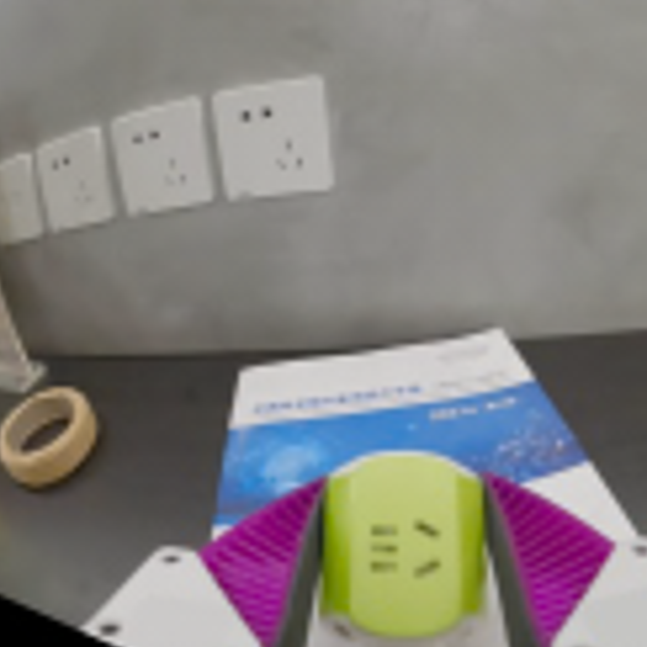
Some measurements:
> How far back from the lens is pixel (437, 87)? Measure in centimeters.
About 29.8 centimeters
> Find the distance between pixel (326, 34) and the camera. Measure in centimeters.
About 29.1 centimeters
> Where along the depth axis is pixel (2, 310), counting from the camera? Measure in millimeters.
About 400 millimeters
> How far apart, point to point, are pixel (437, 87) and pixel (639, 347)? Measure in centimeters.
About 27.7 centimeters
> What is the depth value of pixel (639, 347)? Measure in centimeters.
About 33.5 centimeters
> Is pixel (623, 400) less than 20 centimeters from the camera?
Nope
